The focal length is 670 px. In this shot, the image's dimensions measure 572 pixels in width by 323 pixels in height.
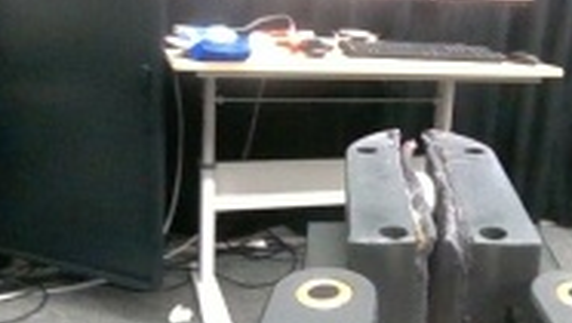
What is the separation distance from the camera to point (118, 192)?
1.741 metres

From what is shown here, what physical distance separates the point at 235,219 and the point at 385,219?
227.3 centimetres

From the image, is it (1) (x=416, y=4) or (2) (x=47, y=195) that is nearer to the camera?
(2) (x=47, y=195)

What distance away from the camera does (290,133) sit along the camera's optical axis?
2.141 metres

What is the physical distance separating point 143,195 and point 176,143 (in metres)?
0.333

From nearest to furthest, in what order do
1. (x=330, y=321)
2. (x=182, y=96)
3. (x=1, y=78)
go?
(x=330, y=321)
(x=1, y=78)
(x=182, y=96)

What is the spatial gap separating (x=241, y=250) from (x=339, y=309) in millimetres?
2229

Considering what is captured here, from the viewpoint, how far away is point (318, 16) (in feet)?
6.690

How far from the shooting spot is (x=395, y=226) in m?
0.085

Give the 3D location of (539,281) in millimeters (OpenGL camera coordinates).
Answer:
(29, -14, -73)

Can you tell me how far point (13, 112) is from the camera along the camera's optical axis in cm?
183.1

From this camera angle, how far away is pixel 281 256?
2239 mm

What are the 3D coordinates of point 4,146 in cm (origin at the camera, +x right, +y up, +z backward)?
(-75.2, 4.2, -187.7)

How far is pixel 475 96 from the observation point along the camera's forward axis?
2340 mm

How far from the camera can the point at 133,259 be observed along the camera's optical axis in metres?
1.781

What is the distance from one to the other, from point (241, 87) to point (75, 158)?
0.527 m

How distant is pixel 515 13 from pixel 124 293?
1580mm

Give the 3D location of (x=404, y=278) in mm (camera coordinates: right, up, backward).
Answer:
(15, -14, -81)

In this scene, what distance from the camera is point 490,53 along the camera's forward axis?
5.931 feet

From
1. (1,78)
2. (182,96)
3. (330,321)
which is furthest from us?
(182,96)

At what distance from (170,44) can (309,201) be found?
71.1cm

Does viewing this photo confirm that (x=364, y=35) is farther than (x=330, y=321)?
Yes
